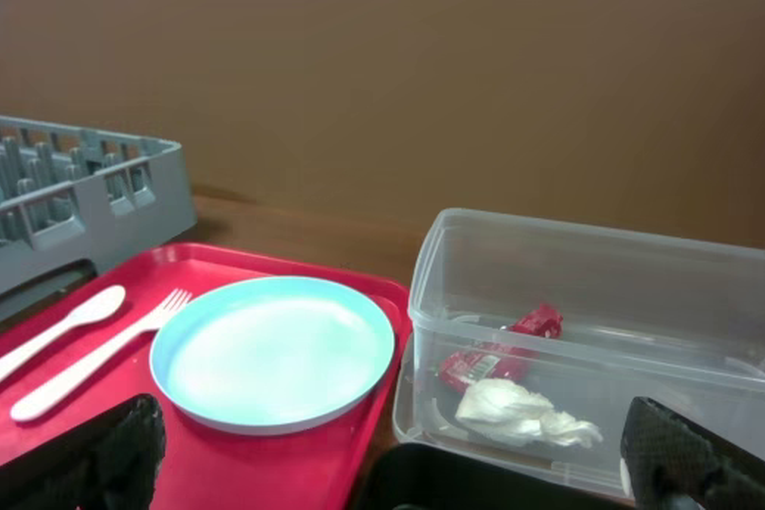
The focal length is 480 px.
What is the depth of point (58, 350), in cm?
37.3
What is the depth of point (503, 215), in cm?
41.8
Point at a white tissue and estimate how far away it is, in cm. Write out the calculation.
Pixel: (504, 411)
Edge pixels: (464, 393), (584, 447)
Size in pixels = √((584 − 464)² + (447 − 393)²) = 132 px
Real size ≈ 7.7 cm
Depth = focal length × real size ÷ size in pixels = 480 × 7.7 ÷ 132 = 28.0 cm
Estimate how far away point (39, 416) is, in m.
0.311
